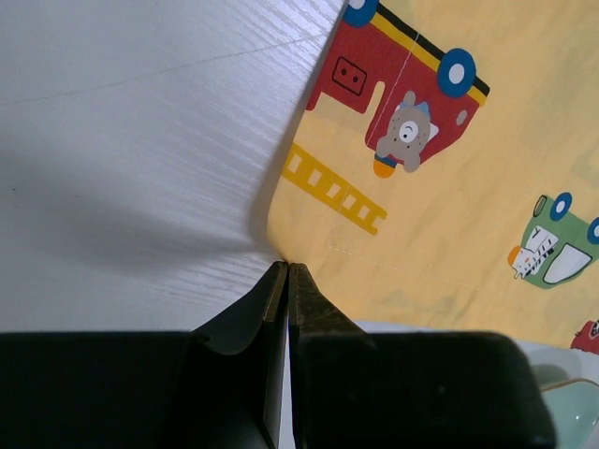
the spot at pixel 158,311 depth	14.8 cm.
nearer to lens (the spot at pixel 92,329 / the spot at pixel 489,239)	The spot at pixel 92,329.
sensor-to-placemat @ 440,168 distance	16.6 cm.
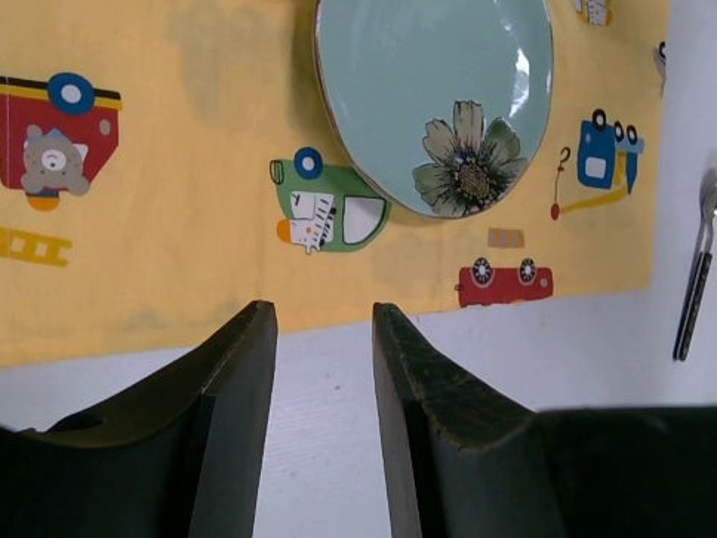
the spoon @ 702,266 depth	60.6 cm.
nearer to lens (the spot at pixel 85,343 / the spot at pixel 708,393)	The spot at pixel 85,343.
sensor-to-spot at pixel 470,307 distance	41.6 cm.
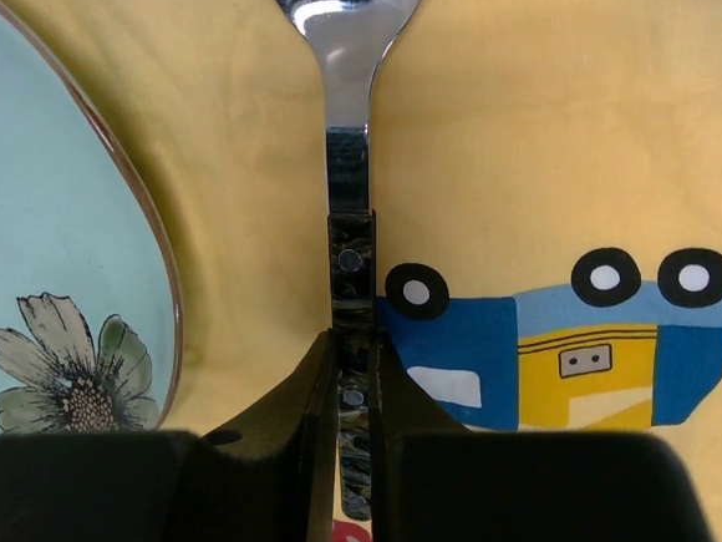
the spoon @ 349,137 depth	12.5 cm.
sensor-to-plate @ 61,261 distance	16.9 cm.
